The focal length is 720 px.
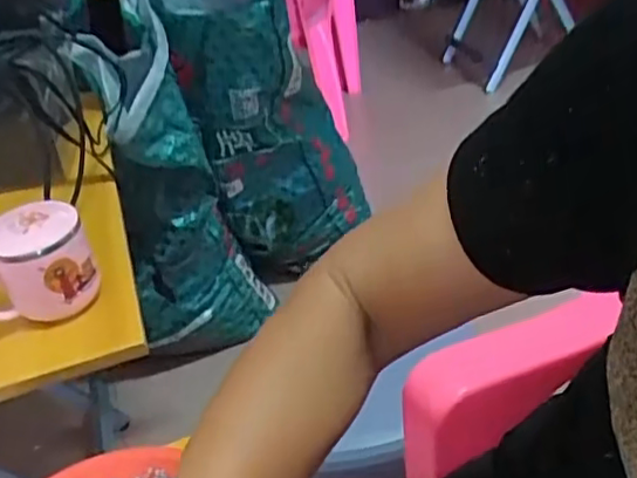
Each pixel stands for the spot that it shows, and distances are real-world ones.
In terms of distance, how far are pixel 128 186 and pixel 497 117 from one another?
2.742 ft

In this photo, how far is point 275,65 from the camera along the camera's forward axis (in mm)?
1155

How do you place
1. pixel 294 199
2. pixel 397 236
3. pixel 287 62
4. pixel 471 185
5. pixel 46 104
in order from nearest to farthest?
pixel 471 185 → pixel 397 236 → pixel 46 104 → pixel 287 62 → pixel 294 199

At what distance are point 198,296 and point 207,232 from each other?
0.112 m

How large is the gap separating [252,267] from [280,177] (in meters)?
0.188

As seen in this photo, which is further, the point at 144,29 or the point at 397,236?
the point at 144,29

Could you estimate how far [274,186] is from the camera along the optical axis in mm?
1319

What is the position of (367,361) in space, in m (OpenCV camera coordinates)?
(0.026, 0.066, 0.386)

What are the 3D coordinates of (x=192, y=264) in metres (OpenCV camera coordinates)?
(-0.212, 0.042, 1.218)

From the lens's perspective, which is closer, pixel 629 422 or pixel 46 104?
pixel 629 422

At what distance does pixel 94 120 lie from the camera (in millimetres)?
1006

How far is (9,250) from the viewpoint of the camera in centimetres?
60.5

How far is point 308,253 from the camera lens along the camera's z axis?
4.789 ft

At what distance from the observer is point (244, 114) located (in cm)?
116.1

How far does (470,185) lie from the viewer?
315 mm

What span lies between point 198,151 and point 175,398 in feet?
1.458

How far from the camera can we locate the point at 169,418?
4.051 ft

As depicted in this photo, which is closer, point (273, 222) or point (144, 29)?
point (144, 29)

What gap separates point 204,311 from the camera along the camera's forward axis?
4.102 ft

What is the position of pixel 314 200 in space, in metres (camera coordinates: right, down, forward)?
(-0.008, -0.074, 1.395)

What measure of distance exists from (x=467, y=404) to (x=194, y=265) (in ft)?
2.535

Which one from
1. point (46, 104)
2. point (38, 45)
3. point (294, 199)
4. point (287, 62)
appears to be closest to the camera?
point (46, 104)

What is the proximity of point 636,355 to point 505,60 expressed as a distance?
5.817ft
